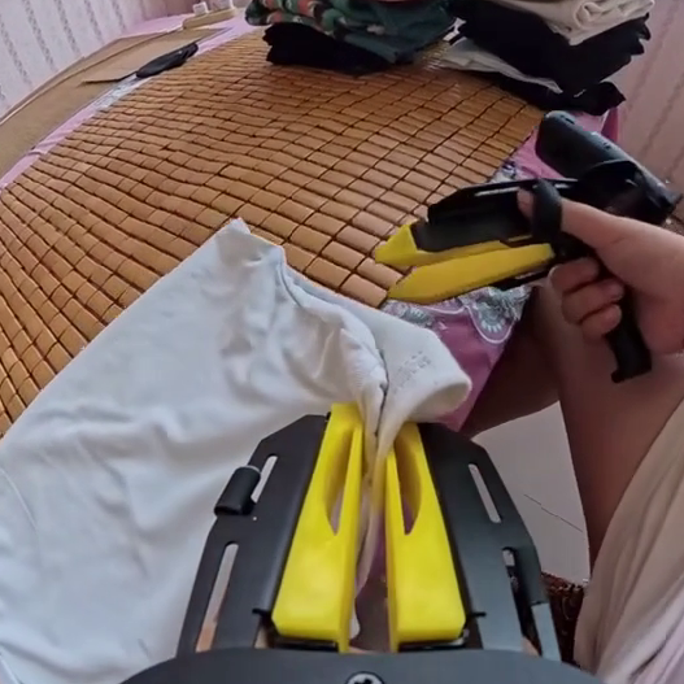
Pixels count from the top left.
Say the depth of the spot at <678, 501>. Reply in plain English.
Answer: The distance from the camera to the spot at <678, 501> is 17.7 cm.
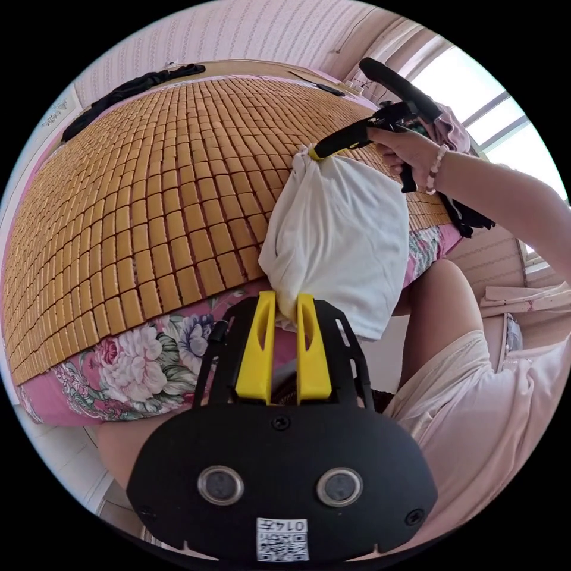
Say the depth of the spot at <427, 360>. Reply in plain English.
Answer: The distance from the camera to the spot at <427, 360> is 29.6 cm.
